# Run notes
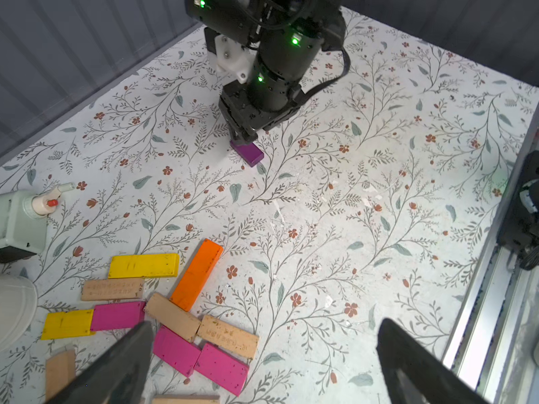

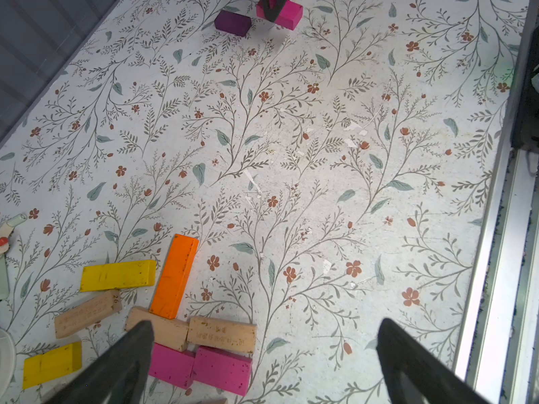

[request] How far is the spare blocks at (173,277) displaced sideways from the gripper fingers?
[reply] Approximately 10.7 cm to the left.
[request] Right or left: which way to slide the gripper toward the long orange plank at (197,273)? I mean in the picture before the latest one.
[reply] Should be left.
